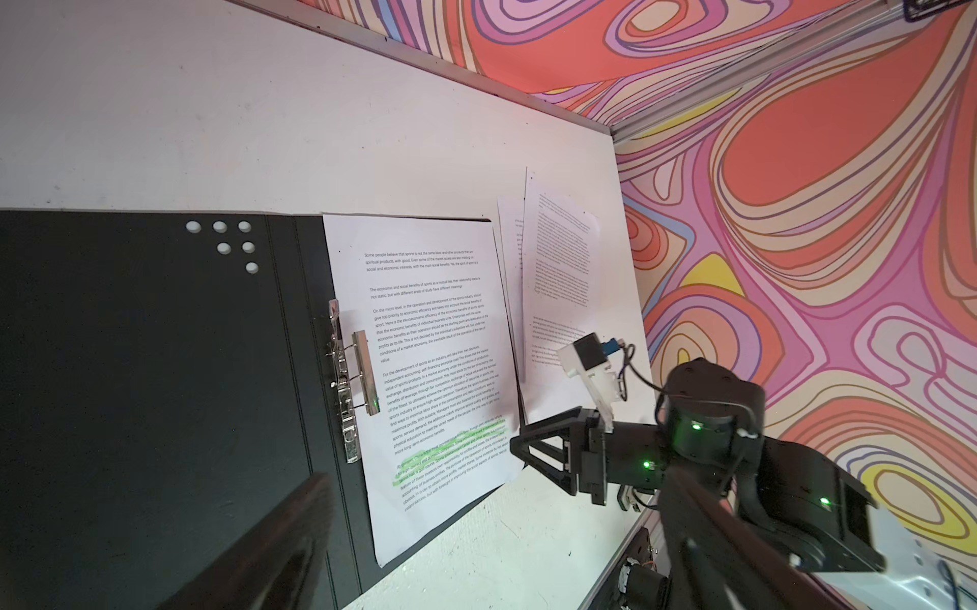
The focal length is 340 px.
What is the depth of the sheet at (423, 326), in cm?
33.8
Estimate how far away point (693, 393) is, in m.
0.28
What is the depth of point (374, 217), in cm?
33.6
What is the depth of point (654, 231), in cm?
76.1
